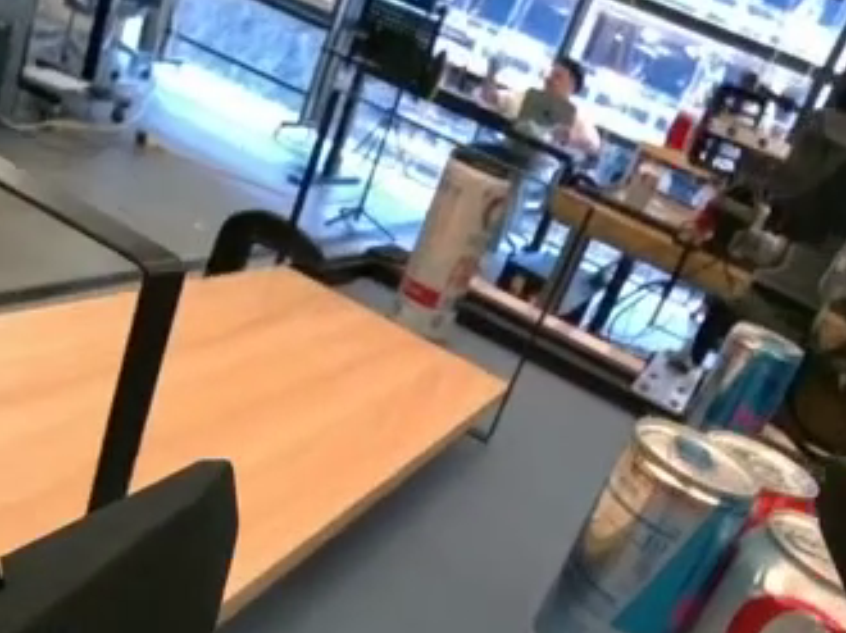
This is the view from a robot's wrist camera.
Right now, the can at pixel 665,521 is 22.7 cm from the gripper tips.
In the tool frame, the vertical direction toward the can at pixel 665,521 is down.
